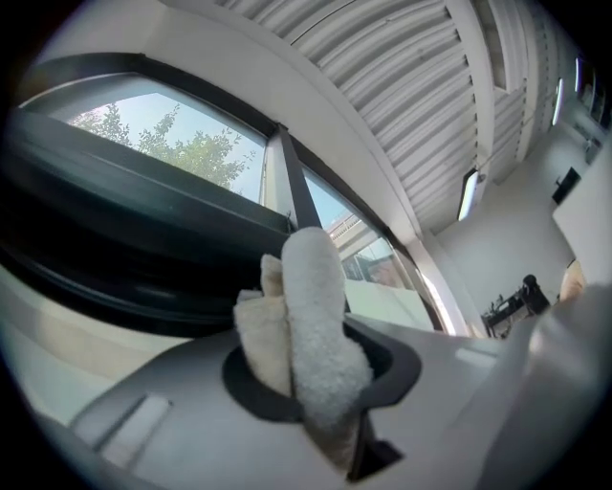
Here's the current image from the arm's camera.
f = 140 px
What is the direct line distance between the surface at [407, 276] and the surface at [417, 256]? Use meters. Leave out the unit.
1.11
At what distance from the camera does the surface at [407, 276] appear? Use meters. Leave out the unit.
1.34
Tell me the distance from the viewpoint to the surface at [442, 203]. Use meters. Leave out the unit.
1.88
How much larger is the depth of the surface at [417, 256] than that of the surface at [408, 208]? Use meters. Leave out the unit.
0.55
